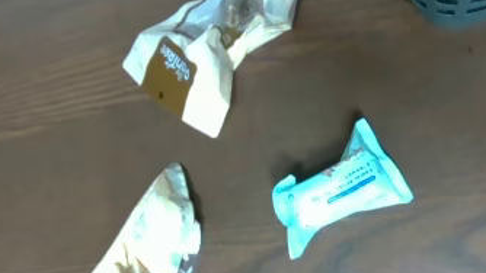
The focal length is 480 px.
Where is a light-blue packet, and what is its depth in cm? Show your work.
Location: (363, 185)
Edge pixels: (277, 214), (389, 158)
Apparent size = √((389 − 277)² + (214 − 158)²) = 125 px
Actual size ≈ 11.5 cm
Distance = focal length × actual size ÷ apparent size = 480 × 11.5 ÷ 125 = 44.2 cm
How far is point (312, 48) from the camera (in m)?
0.495
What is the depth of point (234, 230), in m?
0.475
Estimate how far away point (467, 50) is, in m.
0.460
